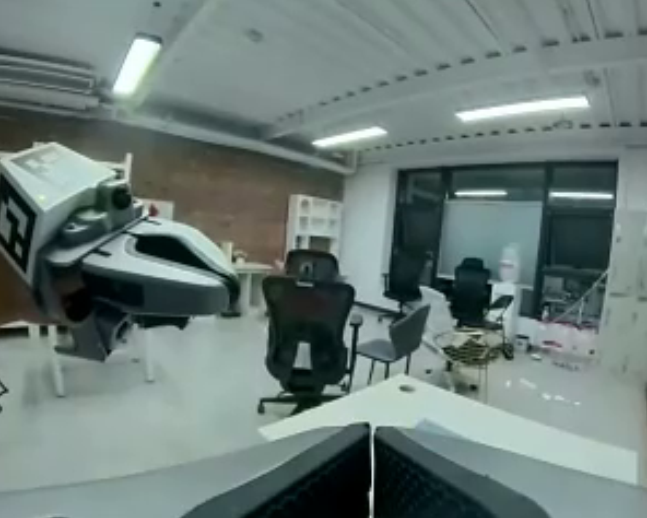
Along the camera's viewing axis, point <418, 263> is 4.87m out.
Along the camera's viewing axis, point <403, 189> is 5.24m out.
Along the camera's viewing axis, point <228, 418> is 2.06m out.
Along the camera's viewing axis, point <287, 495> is 0.07m out.
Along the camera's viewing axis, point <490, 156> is 4.10m out.
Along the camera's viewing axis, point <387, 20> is 2.11m out.
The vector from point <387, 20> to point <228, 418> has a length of 3.02m.
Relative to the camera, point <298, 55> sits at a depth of 2.74m.
